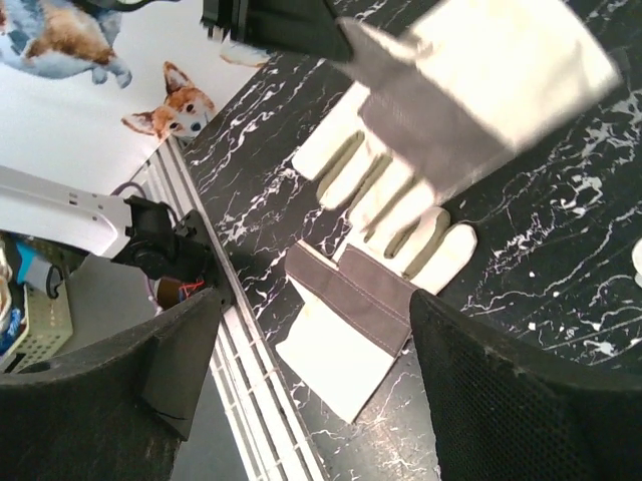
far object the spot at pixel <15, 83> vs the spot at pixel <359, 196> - The spot at pixel <15, 83>
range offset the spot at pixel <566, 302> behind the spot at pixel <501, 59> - 0.088 metres
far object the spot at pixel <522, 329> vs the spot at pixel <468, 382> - The spot at pixel <522, 329>
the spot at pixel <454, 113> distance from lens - 0.267 metres
